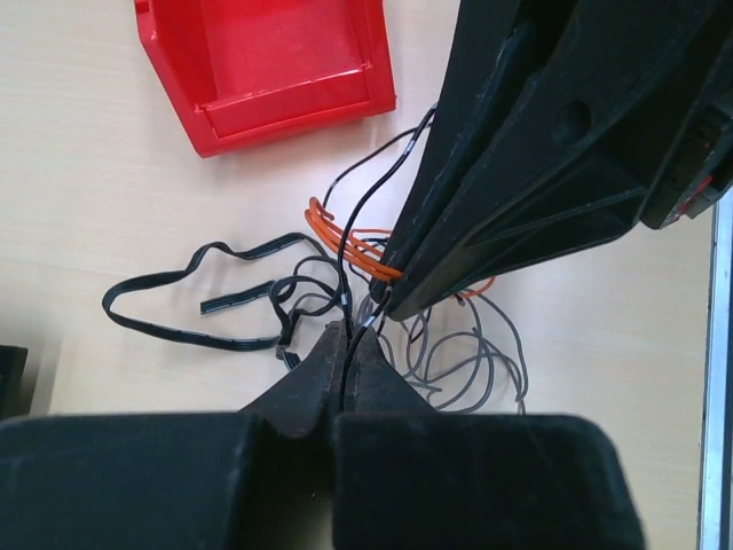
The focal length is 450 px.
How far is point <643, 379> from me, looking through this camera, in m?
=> 0.254 m
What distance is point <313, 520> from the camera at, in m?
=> 0.066 m
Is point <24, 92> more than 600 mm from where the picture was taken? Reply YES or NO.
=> NO
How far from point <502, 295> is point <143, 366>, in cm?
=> 21.8 cm
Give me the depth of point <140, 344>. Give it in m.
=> 0.270 m
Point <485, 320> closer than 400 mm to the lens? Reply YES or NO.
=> YES
